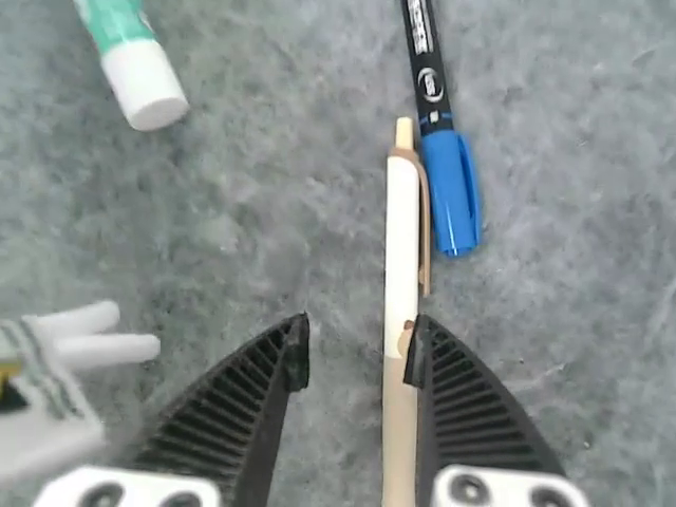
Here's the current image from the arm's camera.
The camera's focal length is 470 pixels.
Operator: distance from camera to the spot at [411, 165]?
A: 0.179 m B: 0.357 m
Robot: A
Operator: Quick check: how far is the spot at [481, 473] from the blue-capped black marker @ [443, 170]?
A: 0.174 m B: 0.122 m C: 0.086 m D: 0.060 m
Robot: B
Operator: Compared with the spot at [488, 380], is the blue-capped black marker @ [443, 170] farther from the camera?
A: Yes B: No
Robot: A
